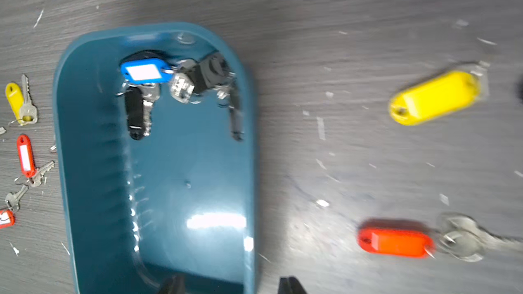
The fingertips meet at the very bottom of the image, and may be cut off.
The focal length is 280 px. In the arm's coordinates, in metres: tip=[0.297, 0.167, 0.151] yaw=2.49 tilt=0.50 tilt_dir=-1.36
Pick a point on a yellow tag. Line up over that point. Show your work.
Yellow tag: pixel (449, 92)
Going straight down, the gripper lands at: (307, 173)
Gap right in the image ≈ 0.088 m
Gap up in the image ≈ 0.062 m
Image right, in the arm's axes = (cos(yaw), sin(yaw)) = (cos(2.49), sin(2.49)) = (-0.795, 0.606)
Image up, in the arm's axes = (-sin(yaw), cos(yaw)) = (-0.606, -0.795)
Move = gap right · image right + gap up · image up = 0.088 · (-0.795, 0.606) + 0.062 · (-0.606, -0.795) = (-0.108, 0.004) m
Goal = tip + move = (0.297, 0.167) + (-0.108, 0.004) = (0.189, 0.171) m
Distance to move = √((-0.108)² + 0.004²) = 0.108 m
Lined up already (within 0.02 m)? 0.108 ≥ 0.02, so no
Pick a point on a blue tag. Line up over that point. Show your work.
Blue tag: pixel (141, 72)
Going straight down, the gripper lands at: (307, 173)
Gap right in the image ≈ -0.134 m
Gap up in the image ≈ 0.075 m
Image right, in the arm's axes = (cos(yaw), sin(yaw)) = (cos(2.49), sin(2.49)) = (-0.795, 0.606)
Image up, in the arm's axes = (-sin(yaw), cos(yaw)) = (-0.606, -0.795)
Move = gap right · image right + gap up · image up = -0.134 · (-0.795, 0.606) + 0.075 · (-0.606, -0.795) = (0.061, -0.141) m
Goal = tip + move = (0.297, 0.167) + (0.061, -0.141) = (0.358, 0.026) m
Distance to move = √(0.061² + (-0.141)²) = 0.154 m
Lined up already (within 0.02 m)? 0.154 ≥ 0.02, so no
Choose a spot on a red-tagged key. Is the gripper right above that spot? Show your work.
Red-tagged key: pixel (23, 144)
Going straight down, the gripper lands at: (307, 173)
Gap right in the image ≈ -0.347 m
Gap up in the image ≈ -0.004 m
Image right, in the arm's axes = (cos(yaw), sin(yaw)) = (cos(2.49), sin(2.49)) = (-0.795, 0.606)
Image up, in the arm's axes = (-sin(yaw), cos(yaw)) = (-0.606, -0.795)
Move = gap right · image right + gap up · image up = -0.347 · (-0.795, 0.606) + (-0.004) · (-0.606, -0.795) = (0.278, -0.207) m
Goal = tip + move = (0.297, 0.167) + (0.278, -0.207) = (0.575, -0.040) m
Distance to move = √(0.278² + (-0.207)²) = 0.347 m
Lined up (within 0.02 m)? 0.347 ≥ 0.02, so no
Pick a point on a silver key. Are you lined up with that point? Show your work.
Silver key: pixel (28, 113)
Going straight down, the gripper lands at: (307, 173)
Gap right in the image ≈ -0.326 m
Gap up in the image ≈ 0.033 m
Image right, in the arm's axes = (cos(yaw), sin(yaw)) = (cos(2.49), sin(2.49)) = (-0.795, 0.606)
Image up, in the arm's axes = (-sin(yaw), cos(yaw)) = (-0.606, -0.795)
Move = gap right · image right + gap up · image up = -0.326 · (-0.795, 0.606) + 0.033 · (-0.606, -0.795) = (0.239, -0.224) m
Goal = tip + move = (0.297, 0.167) + (0.239, -0.224) = (0.536, -0.057) m
Distance to move = √(0.239² + (-0.224)²) = 0.328 m
Lined up (within 0.02 m)? 0.328 ≥ 0.02, so no
